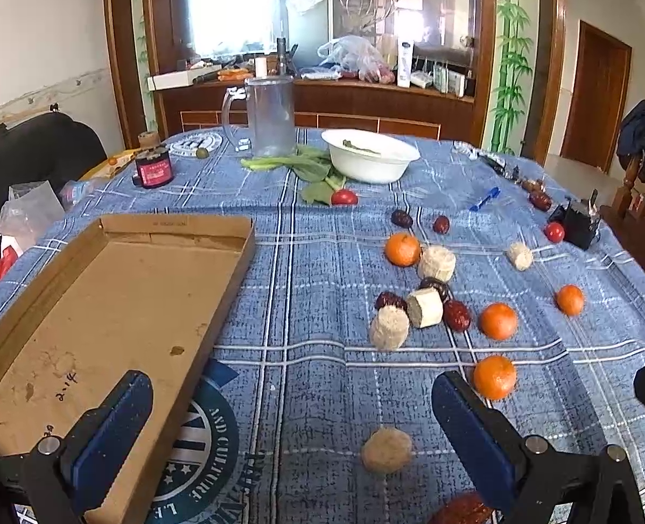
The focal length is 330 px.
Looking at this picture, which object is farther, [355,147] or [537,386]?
[355,147]

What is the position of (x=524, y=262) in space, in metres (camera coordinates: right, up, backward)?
(0.230, 0.002, -0.325)

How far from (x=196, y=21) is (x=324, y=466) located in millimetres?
1584

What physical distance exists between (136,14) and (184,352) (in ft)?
5.285

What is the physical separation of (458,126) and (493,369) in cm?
95.7

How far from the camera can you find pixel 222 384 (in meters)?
0.214

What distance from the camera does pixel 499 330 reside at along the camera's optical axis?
0.242 metres

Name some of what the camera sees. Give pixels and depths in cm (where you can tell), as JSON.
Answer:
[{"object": "white bowl", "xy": [370, 155], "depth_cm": 43.0}, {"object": "red-labelled jar", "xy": [153, 169], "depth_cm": 45.8}, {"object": "empty cardboard tray", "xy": [90, 338], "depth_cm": 22.9}, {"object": "clear jug", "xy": [269, 116]}]

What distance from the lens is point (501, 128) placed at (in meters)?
1.023

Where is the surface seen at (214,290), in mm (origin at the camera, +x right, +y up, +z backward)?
(-98, -25, -289)

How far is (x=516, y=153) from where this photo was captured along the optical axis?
1065 millimetres

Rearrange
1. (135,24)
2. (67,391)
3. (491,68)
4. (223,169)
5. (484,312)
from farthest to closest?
1. (135,24)
2. (491,68)
3. (223,169)
4. (484,312)
5. (67,391)

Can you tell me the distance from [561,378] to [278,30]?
4.395 ft

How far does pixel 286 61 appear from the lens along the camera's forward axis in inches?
41.03

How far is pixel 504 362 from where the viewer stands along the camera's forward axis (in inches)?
8.11

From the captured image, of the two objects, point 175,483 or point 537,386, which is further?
point 537,386

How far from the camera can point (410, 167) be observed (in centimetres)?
53.8

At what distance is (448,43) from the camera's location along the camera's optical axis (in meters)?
0.920
